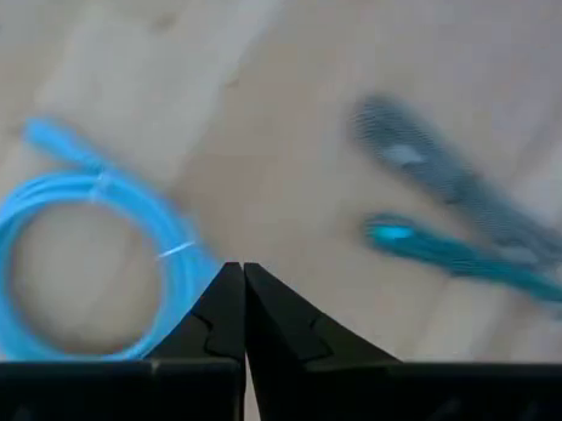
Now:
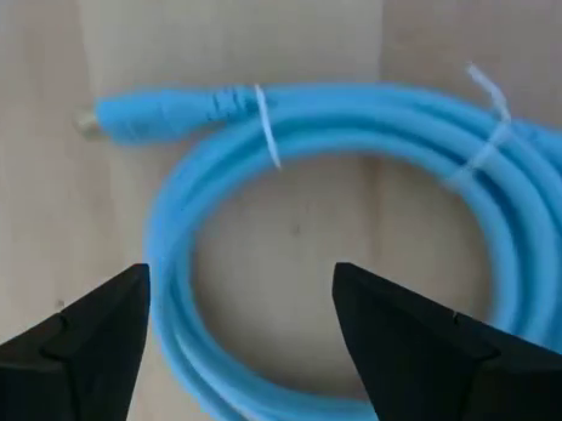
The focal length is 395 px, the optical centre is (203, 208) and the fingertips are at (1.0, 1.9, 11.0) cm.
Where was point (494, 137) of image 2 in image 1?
[178, 248]
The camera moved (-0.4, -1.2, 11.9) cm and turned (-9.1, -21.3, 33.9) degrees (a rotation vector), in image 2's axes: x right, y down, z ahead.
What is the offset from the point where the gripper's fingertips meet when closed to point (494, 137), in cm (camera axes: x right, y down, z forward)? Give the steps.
In image 1: (178, 248)
Lens distortion: small
Without the rotation = (178, 248) rotated by (9.1, 21.3, -33.9) degrees = (330, 152)
Parallax in x = 330 - 494 = -164 px
Pixels from centre = 330 - 203 = 127 px
Depth = (focal length * move right - pixels from centre * move ahead) / parallax = (395 * (-0.4) - 127 * 11.9) / (-164) = (-158 - 1511.3) / (-164) = -1669.3 / (-164) = 10.2 cm
Right of the camera = (x - centre x) * depth / focal length = (494 - 203) * 10.2 / 395 = 7.5 cm
Down from the camera = (y - centre y) * depth / focal length = (137 - 208) * 10.2 / 395 = -1.8 cm
From the fingertips = (right, down, depth) - fingertips = (7.5, -1.8, 10.2) - (1.0, 1.9, 11.0) = (6.5, -3.7, -0.8) cm
If I closed now, would that point be between the fingertips? no
